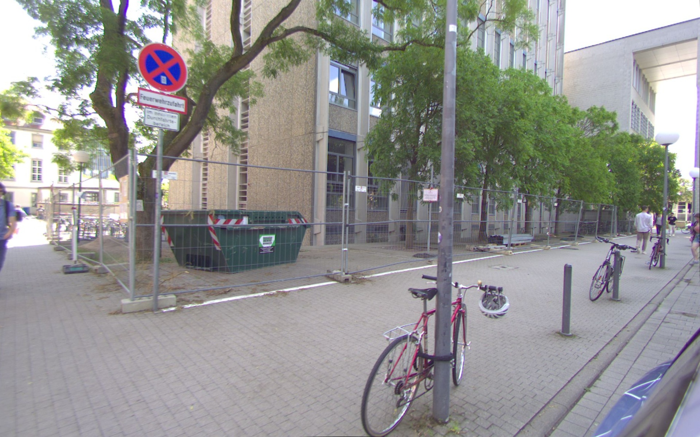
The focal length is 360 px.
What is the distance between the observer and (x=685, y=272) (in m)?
9.50

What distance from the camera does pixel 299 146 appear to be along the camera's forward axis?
17.4 meters

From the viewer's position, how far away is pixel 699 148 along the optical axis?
32.4 metres

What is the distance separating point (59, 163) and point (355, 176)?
15615 millimetres

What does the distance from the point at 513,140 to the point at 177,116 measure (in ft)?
33.5

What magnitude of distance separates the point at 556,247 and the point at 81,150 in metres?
21.8

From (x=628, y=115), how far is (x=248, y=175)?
124 feet

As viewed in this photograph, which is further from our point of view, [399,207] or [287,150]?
[399,207]

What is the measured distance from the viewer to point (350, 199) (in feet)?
21.8

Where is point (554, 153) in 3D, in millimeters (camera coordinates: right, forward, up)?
(8197, 14185, 2314)

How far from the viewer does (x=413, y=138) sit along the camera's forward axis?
36.4 ft

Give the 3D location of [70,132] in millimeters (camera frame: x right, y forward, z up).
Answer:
(-11805, 15567, 3410)

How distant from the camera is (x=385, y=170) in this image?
467 inches

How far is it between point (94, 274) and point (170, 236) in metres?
1.68

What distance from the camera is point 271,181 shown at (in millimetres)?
19272

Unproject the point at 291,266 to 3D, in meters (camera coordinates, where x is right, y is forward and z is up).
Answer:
(-1.20, 8.10, -1.11)

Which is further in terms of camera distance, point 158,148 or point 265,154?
point 265,154

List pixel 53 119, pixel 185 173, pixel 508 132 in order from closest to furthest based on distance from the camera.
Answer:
1. pixel 508 132
2. pixel 53 119
3. pixel 185 173

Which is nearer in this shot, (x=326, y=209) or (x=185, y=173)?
(x=326, y=209)

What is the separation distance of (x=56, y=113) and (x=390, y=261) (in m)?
13.6

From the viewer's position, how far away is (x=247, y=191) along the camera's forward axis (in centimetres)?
2121

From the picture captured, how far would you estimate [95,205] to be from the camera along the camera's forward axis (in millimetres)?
40207

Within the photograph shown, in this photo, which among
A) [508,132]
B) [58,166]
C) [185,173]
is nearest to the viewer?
[508,132]
